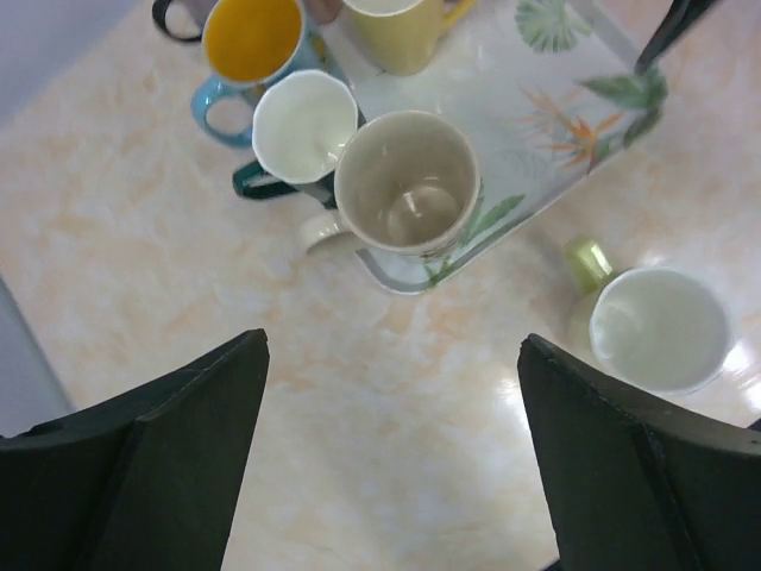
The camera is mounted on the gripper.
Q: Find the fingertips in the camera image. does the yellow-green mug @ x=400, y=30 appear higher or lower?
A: higher
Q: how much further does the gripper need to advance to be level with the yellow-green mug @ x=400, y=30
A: approx. 30.3 centimetres
